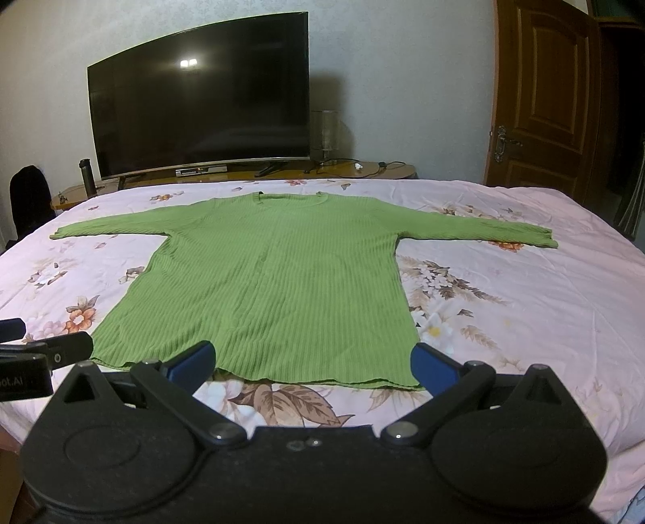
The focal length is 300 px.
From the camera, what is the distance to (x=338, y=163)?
4.439 ft

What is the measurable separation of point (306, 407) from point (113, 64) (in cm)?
164.1

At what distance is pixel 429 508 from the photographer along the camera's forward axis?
3.4cm

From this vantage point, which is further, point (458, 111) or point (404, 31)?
point (458, 111)

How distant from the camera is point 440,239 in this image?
0.52 m

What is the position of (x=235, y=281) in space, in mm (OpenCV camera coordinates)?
(-107, 11, 397)

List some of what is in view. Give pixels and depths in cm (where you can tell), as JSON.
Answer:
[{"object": "dark TV", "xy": [202, 105], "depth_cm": 108.9}, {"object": "stand", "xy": [363, 171]}, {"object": "hem", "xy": [282, 377], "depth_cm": 26.2}, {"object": "door", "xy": [540, 97], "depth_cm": 97.3}]

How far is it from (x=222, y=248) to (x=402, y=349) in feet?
1.08

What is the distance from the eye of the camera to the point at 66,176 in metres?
1.50

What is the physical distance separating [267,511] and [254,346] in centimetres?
26.6

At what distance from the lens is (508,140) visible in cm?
115.1

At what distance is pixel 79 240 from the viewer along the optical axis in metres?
0.53

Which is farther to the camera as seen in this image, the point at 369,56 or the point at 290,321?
the point at 369,56

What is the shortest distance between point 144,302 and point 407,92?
56.61 inches

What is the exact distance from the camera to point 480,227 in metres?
0.55

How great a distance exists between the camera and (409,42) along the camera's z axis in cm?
107.7

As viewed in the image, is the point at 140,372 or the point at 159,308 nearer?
the point at 140,372

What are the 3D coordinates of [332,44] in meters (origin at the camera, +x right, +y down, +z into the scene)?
(0.085, -1.102, 1.129)
